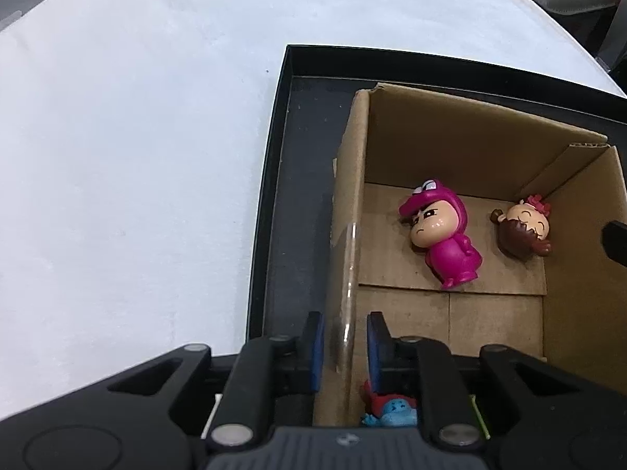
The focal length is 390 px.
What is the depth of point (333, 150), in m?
0.282
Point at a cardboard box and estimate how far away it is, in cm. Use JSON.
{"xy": [569, 308], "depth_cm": 21.7}
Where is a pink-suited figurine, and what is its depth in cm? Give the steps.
Position in the image: (435, 211)
Edges: (416, 245), (466, 222)
Span in the image = sqrt((466 - 416)^2 + (245 - 222)^2) = 55 px
True span: about 3.4 cm
Distance = focal length * true span / span in the image = 390 * 3.4 / 55 = 24.1 cm
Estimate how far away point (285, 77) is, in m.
0.278
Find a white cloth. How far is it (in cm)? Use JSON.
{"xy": [99, 140], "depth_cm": 27.8}
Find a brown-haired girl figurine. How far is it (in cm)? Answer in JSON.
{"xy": [522, 227], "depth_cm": 23.1}
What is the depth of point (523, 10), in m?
0.367
